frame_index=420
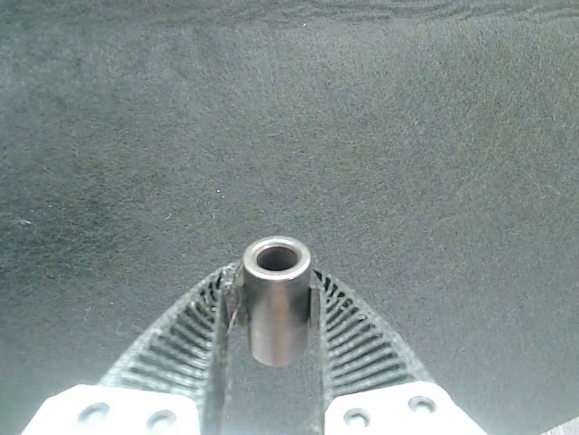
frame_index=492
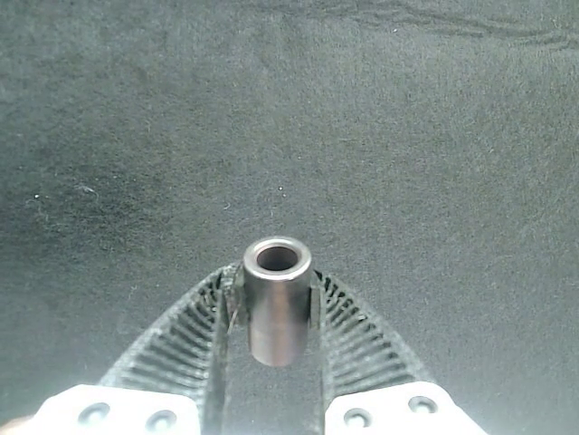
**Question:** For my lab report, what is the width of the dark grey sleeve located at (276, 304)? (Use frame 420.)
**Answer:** 2.0 centimetres

